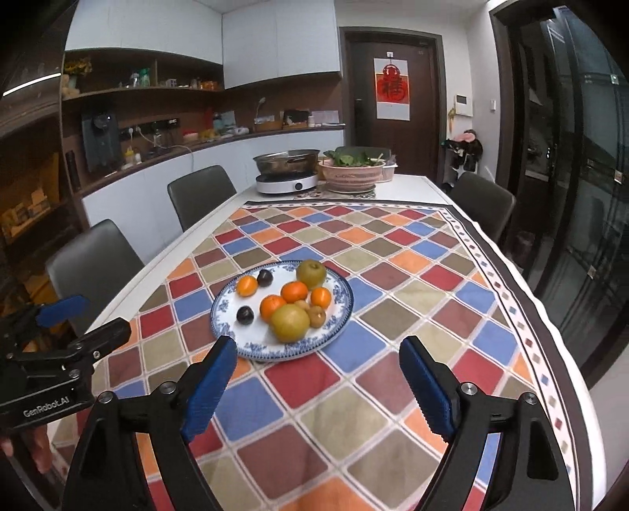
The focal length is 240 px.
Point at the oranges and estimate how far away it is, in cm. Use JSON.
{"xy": [295, 292], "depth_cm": 34.6}
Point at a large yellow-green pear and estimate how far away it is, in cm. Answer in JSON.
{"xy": [291, 323], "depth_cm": 28.6}
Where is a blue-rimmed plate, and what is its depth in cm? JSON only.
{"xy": [341, 315], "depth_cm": 32.7}
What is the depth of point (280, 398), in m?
0.240
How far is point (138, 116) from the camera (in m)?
1.052
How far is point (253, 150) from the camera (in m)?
1.874
